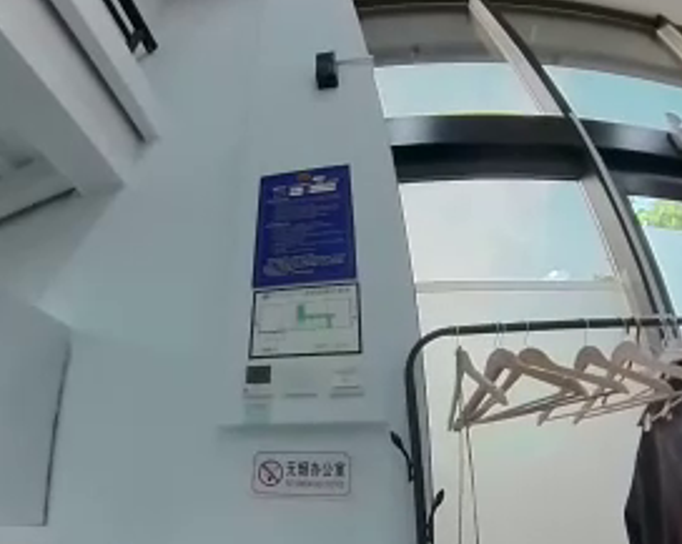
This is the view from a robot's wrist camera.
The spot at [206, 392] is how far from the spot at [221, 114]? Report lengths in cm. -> 124.1 centimetres
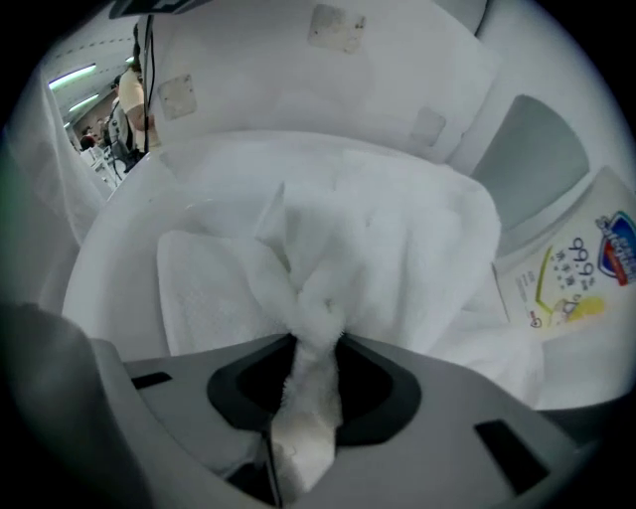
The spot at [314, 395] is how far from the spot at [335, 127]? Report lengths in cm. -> 28.3 centimetres
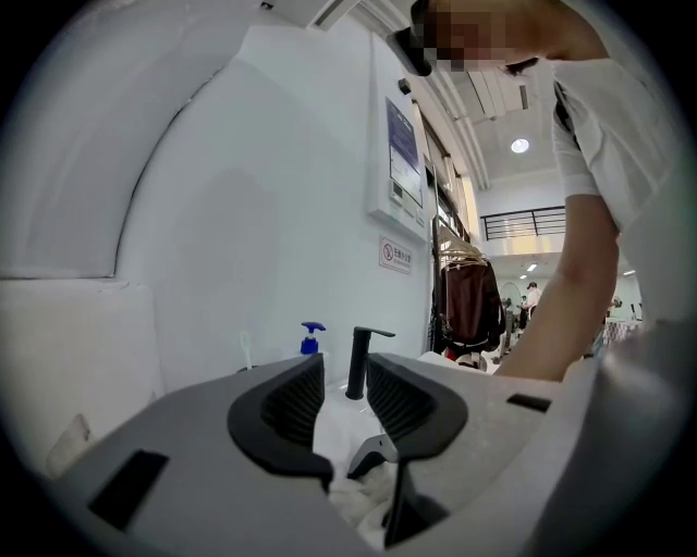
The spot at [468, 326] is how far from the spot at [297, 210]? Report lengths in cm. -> 145.3 centimetres
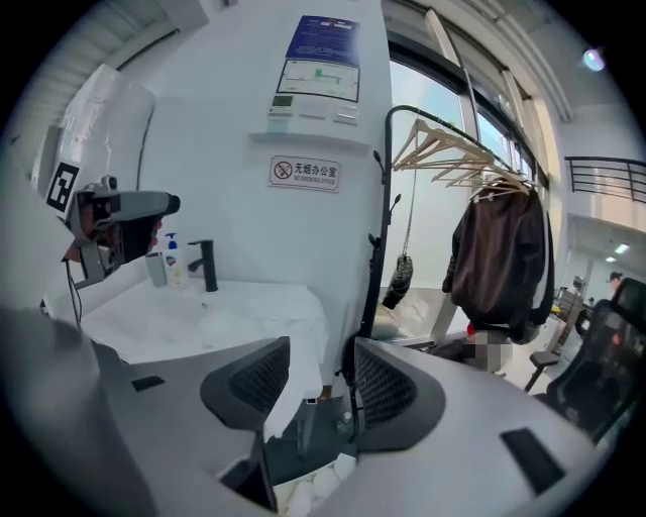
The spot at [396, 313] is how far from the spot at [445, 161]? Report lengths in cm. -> 110.4 centimetres
